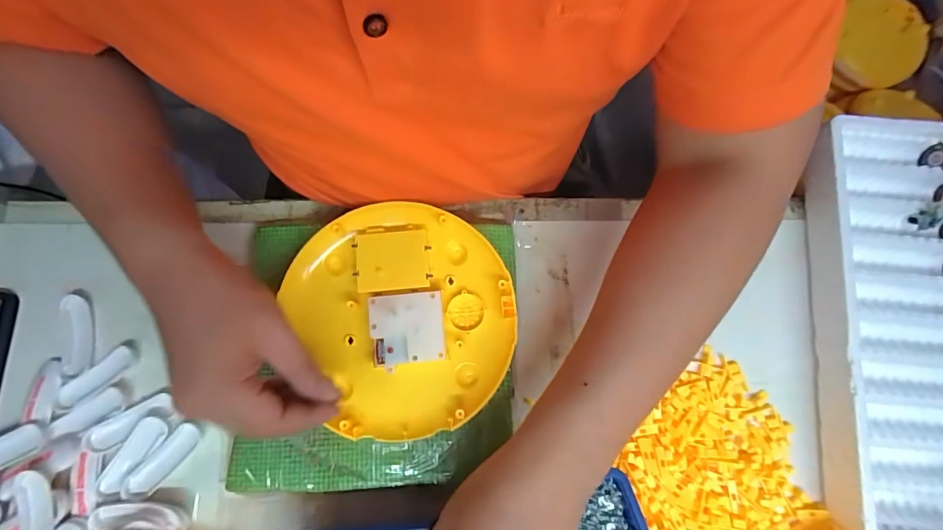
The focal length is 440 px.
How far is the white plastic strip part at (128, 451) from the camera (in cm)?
35.6
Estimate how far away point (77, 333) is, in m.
0.37
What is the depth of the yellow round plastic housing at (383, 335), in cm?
35.6
